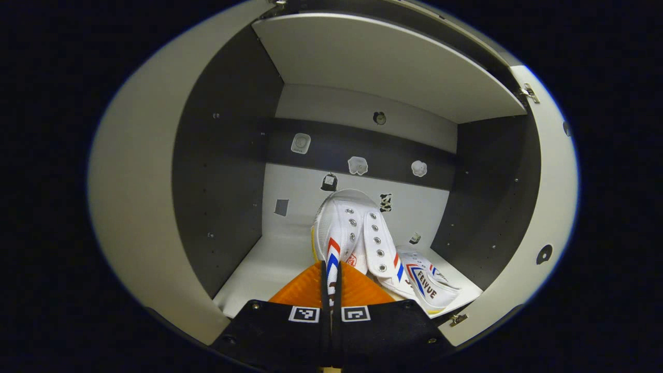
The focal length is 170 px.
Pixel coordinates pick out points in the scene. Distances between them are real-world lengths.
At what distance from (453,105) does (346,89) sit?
246mm

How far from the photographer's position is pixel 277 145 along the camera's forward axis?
32.8cm

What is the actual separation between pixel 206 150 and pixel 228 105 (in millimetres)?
68

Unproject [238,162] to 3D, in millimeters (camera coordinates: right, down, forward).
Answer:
(-137, -43, 216)

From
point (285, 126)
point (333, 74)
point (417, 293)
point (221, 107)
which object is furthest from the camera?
point (285, 126)

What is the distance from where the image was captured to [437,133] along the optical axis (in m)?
0.34

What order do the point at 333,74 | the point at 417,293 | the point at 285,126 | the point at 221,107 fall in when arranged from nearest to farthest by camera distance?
1. the point at 221,107
2. the point at 417,293
3. the point at 333,74
4. the point at 285,126

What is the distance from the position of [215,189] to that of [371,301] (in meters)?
0.20

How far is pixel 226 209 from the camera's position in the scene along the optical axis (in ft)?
0.66

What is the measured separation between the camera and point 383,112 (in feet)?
1.06

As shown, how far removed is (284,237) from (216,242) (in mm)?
216

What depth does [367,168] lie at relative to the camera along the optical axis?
351mm

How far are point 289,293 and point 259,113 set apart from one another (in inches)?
11.33

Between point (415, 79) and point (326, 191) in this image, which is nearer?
point (415, 79)

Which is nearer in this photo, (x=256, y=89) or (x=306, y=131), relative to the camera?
(x=256, y=89)

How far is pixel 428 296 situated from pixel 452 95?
40.1 centimetres

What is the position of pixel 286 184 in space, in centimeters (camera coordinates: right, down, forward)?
(-9.7, -1.0, 34.9)

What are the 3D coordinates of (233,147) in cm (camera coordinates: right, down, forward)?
(-13.2, -6.3, 19.0)

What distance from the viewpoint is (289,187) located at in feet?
1.15

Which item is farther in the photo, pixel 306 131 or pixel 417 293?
pixel 306 131

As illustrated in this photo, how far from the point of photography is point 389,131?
33.5 centimetres

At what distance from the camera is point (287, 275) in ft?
0.84

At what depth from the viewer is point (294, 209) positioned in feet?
1.19
